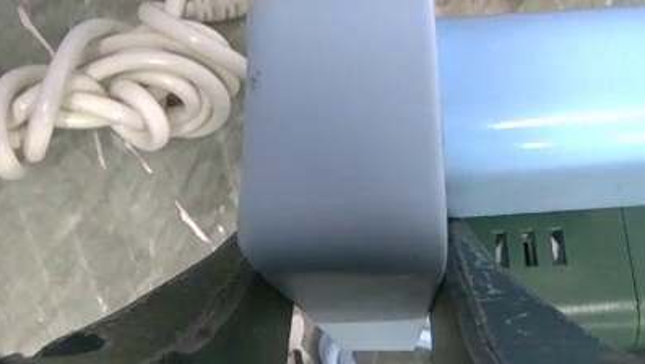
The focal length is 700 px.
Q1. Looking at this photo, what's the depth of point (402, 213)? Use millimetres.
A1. Approximately 99 mm.

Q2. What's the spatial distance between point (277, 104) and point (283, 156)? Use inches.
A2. Approximately 0.3 in.

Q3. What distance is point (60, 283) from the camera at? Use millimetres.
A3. Approximately 290 mm.

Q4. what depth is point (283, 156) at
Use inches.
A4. Approximately 4.1 in.

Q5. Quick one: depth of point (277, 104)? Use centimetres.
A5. Approximately 10.6 cm.

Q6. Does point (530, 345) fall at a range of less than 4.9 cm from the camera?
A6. No.

